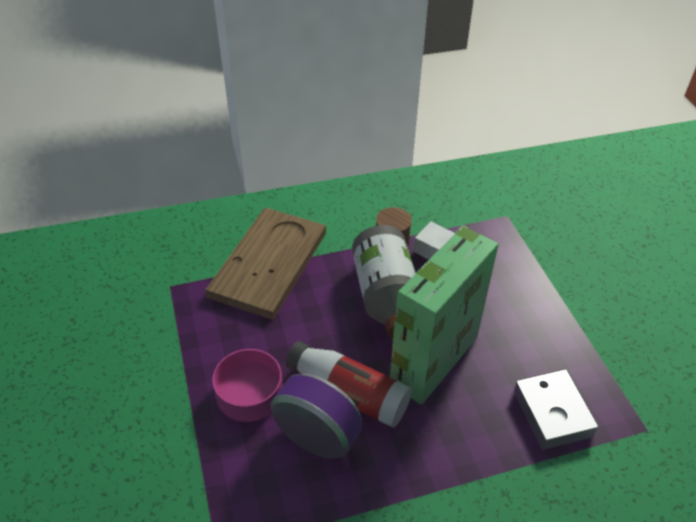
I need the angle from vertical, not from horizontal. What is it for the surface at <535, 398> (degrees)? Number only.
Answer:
90
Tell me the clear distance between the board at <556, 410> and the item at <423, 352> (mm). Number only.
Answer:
66
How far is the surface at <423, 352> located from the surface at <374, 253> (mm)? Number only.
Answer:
160
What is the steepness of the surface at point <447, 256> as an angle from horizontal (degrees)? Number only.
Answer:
0
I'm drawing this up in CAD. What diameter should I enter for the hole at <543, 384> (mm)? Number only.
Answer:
10
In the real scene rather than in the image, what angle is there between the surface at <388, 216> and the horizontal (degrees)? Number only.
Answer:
0
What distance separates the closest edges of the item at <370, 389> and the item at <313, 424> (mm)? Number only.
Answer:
23
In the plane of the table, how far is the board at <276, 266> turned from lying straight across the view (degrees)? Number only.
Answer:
68
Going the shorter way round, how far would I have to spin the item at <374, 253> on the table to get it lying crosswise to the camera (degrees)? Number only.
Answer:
81
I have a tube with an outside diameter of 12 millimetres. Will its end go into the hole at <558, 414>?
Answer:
yes
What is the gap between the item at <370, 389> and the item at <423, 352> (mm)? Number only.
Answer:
5
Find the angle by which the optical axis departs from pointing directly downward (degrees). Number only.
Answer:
43
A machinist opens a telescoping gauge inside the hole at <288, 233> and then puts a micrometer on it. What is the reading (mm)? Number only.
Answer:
43
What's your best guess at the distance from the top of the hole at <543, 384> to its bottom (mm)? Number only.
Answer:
9
